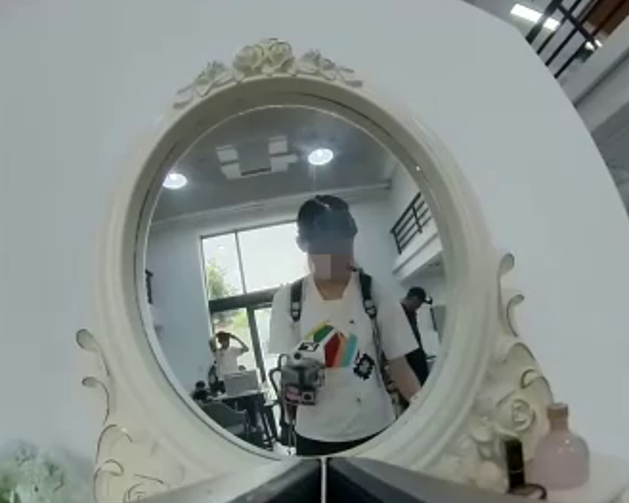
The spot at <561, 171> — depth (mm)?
About 519 mm from the camera.
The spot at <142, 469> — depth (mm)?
About 252 mm from the camera.
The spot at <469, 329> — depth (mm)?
About 337 mm from the camera.
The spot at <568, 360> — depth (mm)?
About 350 mm from the camera.
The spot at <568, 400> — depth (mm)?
About 325 mm from the camera.
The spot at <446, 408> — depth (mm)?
About 295 mm from the camera.
